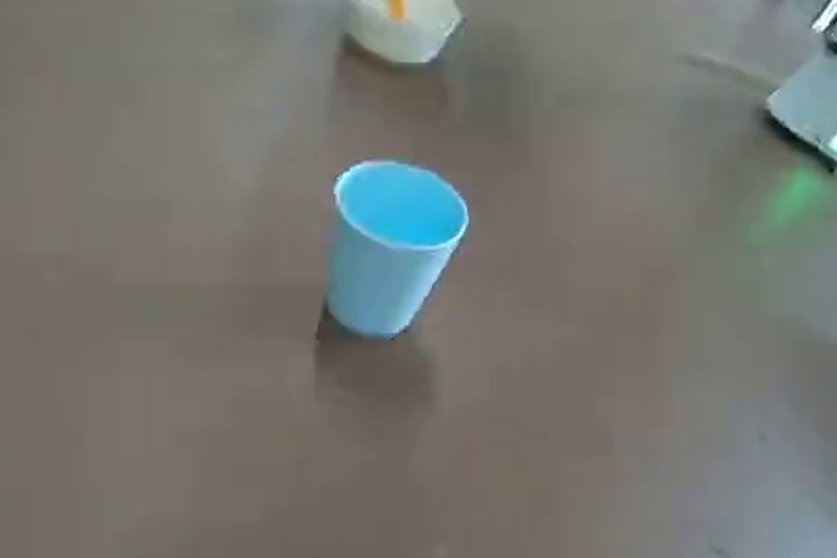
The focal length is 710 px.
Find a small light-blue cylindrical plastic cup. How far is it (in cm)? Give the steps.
Location: (400, 214)
Edges: (393, 335), (403, 163)
Apparent size = √((403 - 393)² + (335 - 163)²) = 172 px
Physical size ≈ 10.3 cm
Depth = focal length · physical size / apparent size = 710 · 10.3 / 172 = 42.5 cm
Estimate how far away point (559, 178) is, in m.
0.64
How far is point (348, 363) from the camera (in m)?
0.43
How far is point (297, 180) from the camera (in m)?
0.53
